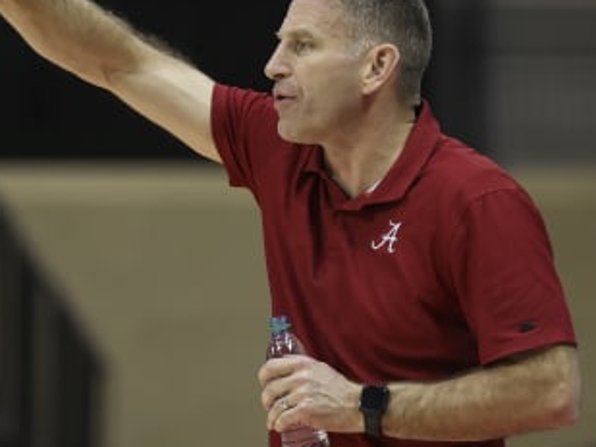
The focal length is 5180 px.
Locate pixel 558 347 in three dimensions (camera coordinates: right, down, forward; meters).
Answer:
(0.39, 0.19, 7.80)

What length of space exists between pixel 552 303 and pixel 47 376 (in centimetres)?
2027

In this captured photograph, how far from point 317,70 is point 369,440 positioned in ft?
1.99

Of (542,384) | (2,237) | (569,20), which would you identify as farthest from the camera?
(569,20)

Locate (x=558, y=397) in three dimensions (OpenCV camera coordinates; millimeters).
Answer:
(390, 262, 7758)

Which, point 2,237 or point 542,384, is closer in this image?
point 542,384

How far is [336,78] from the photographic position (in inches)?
322

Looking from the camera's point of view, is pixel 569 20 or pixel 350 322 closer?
pixel 350 322

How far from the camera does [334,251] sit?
825cm

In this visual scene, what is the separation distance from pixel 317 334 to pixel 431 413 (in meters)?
0.54

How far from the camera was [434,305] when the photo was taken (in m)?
8.06

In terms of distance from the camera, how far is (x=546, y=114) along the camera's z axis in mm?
33112

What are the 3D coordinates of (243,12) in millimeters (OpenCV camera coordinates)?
(-354, -1385, 33953)

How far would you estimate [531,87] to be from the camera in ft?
109

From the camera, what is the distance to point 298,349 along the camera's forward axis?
805cm

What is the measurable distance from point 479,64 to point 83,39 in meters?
23.4

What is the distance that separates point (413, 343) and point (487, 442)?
210 millimetres

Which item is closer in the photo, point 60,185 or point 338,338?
point 338,338

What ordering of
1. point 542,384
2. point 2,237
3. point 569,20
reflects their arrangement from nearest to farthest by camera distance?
point 542,384 → point 2,237 → point 569,20

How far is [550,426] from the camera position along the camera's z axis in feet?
25.7

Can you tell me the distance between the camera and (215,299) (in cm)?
3068

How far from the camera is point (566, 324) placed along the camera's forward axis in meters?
7.86

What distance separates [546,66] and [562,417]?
25.5m
